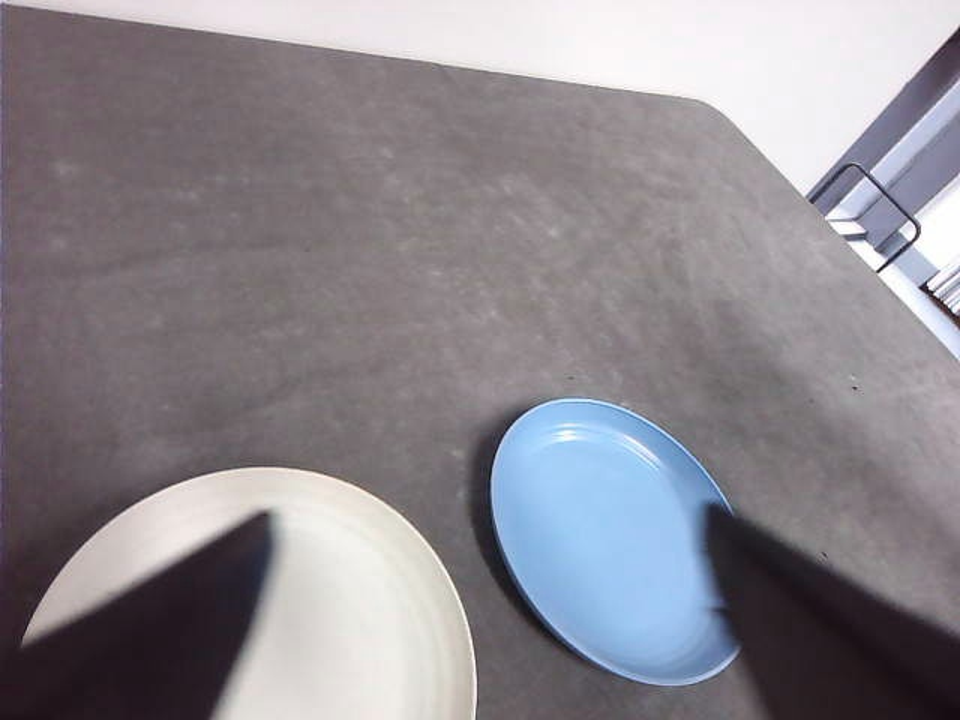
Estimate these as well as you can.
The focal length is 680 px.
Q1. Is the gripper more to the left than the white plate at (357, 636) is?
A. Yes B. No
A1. B. No

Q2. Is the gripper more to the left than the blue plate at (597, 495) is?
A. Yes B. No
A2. A. Yes

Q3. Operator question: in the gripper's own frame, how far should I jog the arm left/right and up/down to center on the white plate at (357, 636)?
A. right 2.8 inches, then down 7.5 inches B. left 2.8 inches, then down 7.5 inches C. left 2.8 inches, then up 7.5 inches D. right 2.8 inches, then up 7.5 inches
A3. B. left 2.8 inches, then down 7.5 inches

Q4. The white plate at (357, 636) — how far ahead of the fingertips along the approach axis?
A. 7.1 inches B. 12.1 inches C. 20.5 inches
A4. A. 7.1 inches

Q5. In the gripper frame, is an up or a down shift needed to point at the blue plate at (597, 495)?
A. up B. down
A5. B. down

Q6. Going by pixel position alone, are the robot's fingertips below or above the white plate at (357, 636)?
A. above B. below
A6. A. above

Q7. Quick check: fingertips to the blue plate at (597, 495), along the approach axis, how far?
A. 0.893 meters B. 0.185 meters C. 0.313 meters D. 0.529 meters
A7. C. 0.313 meters

